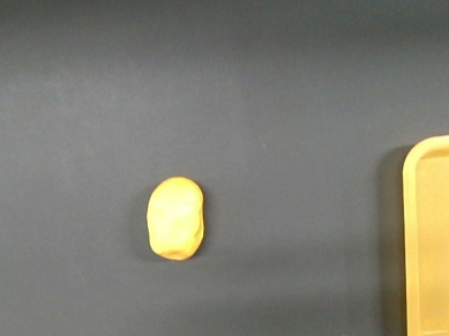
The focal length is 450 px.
1. Distance of the yellow potato at pixel (174,221) from the lens? Tell me briefly.
Approximately 48.9 cm.
2. How about the yellow potato at pixel (174,221), does it exceed 4.6 cm across?
yes
3. What would a ruler say the yellow potato at pixel (174,221) is, lengthwise? Tell me briefly.
Maybe 9.2 cm.
